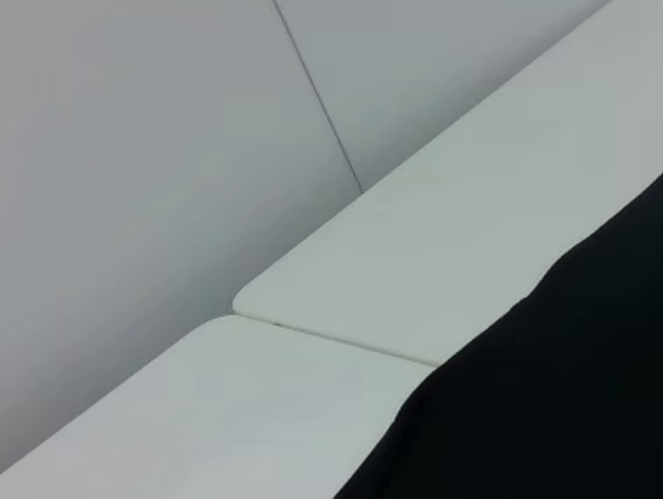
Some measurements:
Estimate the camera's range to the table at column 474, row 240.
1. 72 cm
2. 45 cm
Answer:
1
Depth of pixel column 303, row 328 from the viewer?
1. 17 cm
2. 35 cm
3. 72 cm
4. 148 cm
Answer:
3
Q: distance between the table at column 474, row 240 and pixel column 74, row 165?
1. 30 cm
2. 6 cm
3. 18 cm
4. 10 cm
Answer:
1
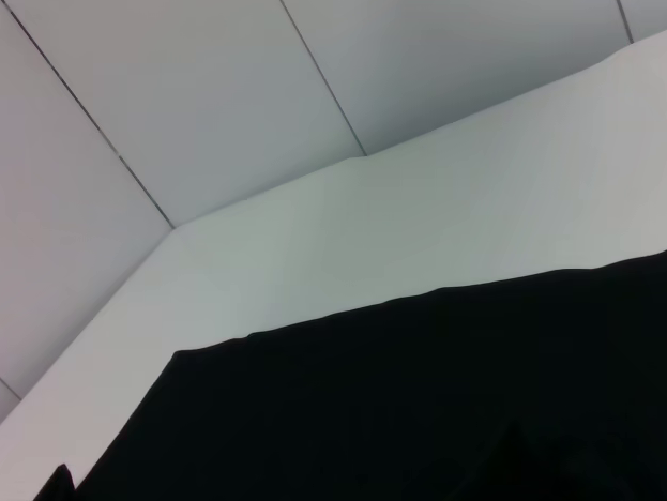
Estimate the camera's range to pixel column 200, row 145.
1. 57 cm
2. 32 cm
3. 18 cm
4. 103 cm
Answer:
4
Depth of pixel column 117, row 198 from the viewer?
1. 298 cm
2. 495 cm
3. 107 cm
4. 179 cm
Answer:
3
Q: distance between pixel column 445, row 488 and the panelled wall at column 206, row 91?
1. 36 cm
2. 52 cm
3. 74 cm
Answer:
3
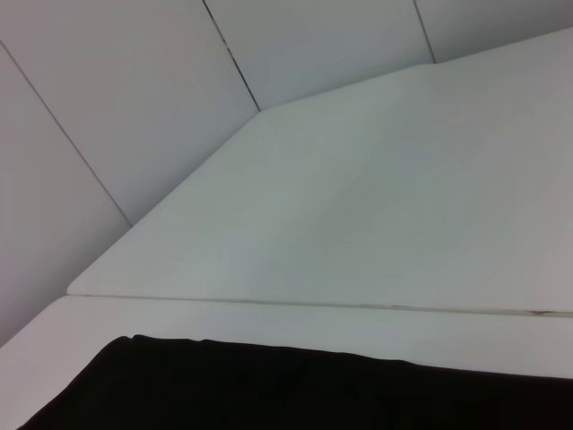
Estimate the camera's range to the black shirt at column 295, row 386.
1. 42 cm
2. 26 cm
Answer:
1
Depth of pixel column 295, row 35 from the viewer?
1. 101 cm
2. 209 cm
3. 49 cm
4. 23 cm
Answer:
1
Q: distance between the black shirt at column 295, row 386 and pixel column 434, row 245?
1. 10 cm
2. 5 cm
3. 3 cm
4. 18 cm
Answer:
4
